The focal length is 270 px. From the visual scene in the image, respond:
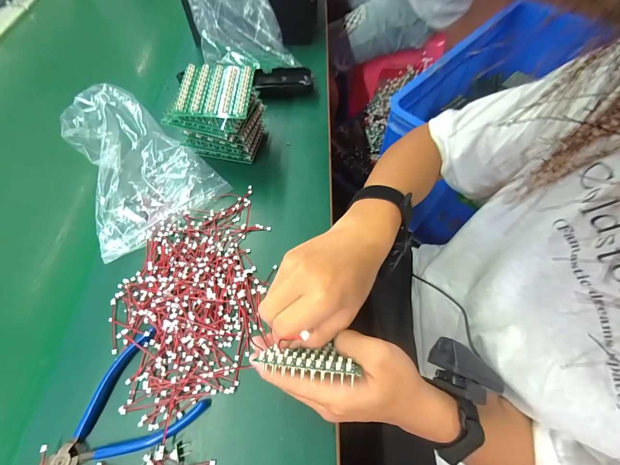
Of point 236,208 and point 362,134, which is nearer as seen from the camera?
point 236,208

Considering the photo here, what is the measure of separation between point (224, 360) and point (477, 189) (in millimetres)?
349

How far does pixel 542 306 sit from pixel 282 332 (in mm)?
263

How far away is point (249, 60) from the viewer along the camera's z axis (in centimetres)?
49.5

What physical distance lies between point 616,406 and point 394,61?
3.976 ft

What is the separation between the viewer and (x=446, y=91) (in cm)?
72.1

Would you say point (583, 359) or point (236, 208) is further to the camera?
point (236, 208)

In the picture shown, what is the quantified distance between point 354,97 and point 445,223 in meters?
0.793

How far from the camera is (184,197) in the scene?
1.246 feet

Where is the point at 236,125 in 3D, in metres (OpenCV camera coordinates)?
(-0.092, -0.134, 0.342)

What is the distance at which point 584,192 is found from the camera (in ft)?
0.773

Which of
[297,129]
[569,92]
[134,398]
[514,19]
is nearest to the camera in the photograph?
[569,92]

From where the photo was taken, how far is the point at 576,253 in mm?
237

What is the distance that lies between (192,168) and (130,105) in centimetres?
12.2

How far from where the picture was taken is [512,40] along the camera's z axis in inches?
29.19

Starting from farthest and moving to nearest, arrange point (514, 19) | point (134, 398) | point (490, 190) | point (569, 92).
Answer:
point (514, 19), point (490, 190), point (134, 398), point (569, 92)

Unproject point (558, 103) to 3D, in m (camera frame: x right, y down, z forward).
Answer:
(0.218, -0.113, 0.238)

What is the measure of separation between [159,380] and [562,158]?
1.434ft

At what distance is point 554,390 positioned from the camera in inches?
9.57

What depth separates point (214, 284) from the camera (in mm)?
318

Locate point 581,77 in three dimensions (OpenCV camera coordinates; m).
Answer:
(0.227, -0.129, 0.228)

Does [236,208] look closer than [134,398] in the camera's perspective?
No

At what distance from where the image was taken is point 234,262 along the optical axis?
0.333 meters
